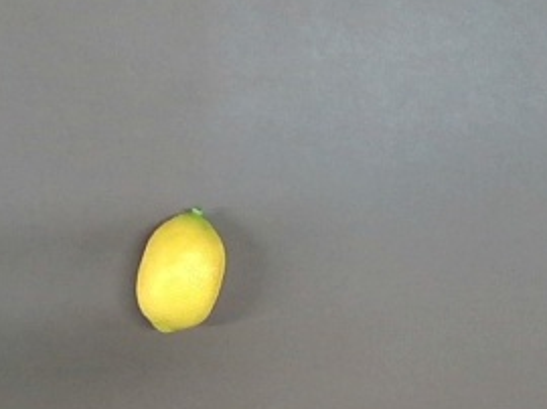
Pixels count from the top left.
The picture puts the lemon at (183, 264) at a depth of 22 in.
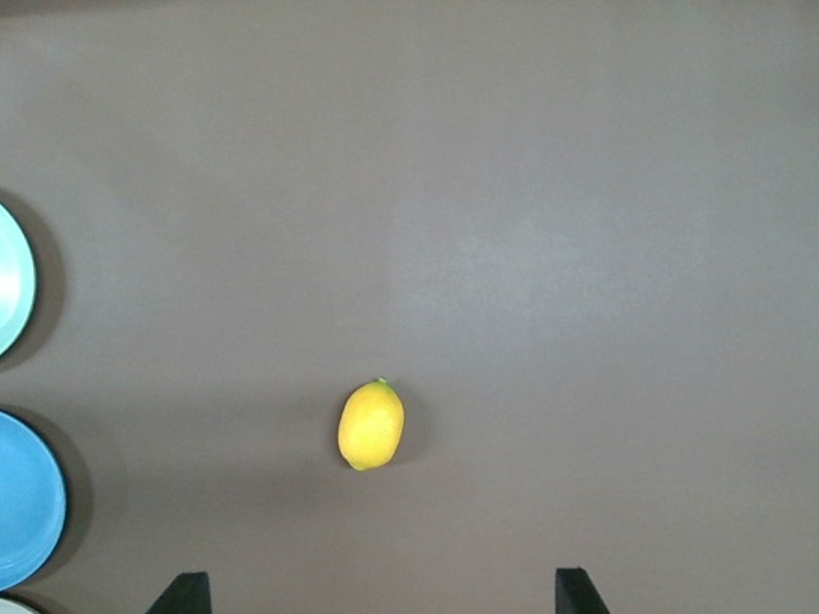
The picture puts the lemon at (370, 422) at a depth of 22 in.
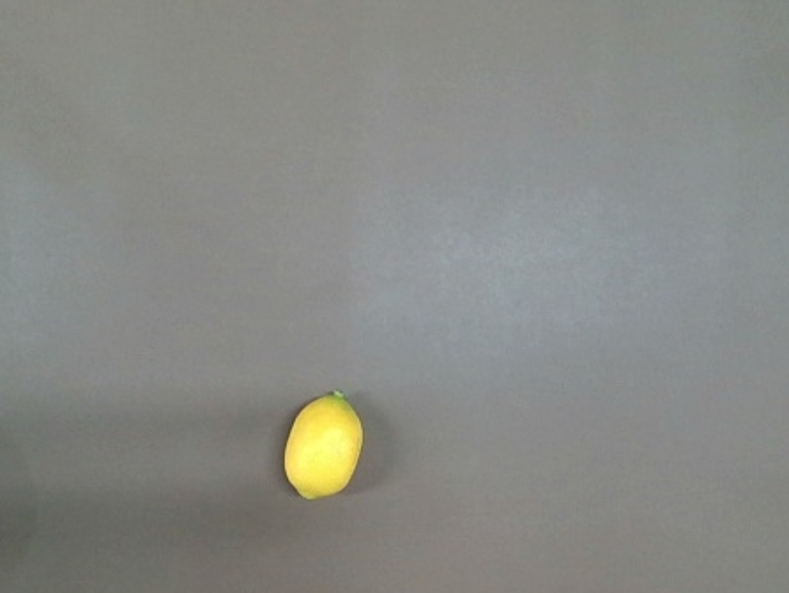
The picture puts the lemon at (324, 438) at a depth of 22 in.
